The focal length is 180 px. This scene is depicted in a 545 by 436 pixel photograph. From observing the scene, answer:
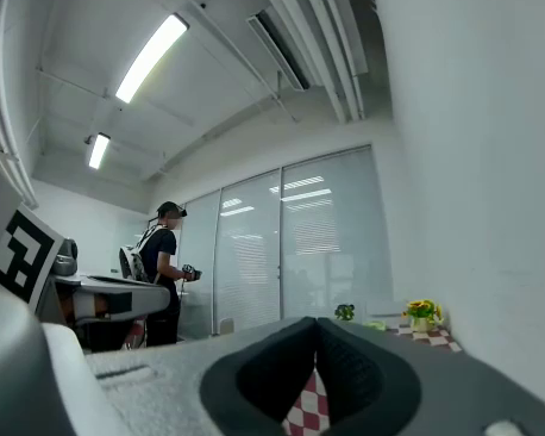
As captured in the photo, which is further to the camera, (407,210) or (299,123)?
(299,123)

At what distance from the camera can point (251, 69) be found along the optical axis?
6.196ft

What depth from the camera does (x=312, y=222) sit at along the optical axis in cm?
174.9

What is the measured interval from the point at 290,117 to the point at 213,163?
1552mm

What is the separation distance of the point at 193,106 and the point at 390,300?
345.4 centimetres

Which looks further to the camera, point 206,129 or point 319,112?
point 206,129

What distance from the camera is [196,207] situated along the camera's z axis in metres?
3.040

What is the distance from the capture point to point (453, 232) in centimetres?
49.2

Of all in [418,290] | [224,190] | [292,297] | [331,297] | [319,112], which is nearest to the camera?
[418,290]

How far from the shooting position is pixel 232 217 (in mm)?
2447

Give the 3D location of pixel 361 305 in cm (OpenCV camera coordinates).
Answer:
(71.1, 73.4, 126.3)

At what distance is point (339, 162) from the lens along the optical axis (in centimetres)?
175.1

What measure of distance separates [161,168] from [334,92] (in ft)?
13.385

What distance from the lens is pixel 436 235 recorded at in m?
0.722

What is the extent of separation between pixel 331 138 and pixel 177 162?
3.552 metres

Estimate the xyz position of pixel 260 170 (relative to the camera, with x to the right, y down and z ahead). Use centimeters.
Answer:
(-17.2, -60.9, 235.1)

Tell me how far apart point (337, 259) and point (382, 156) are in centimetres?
108.1

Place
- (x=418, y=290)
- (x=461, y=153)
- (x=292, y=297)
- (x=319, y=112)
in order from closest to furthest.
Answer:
(x=461, y=153)
(x=418, y=290)
(x=292, y=297)
(x=319, y=112)

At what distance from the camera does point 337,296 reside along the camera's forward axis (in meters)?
1.406

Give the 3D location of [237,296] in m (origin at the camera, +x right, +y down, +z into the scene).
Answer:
(-0.443, 0.915, 2.068)

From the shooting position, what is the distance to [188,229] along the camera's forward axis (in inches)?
119.70

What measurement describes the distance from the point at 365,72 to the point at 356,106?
1.242 ft

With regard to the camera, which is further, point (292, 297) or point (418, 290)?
point (292, 297)
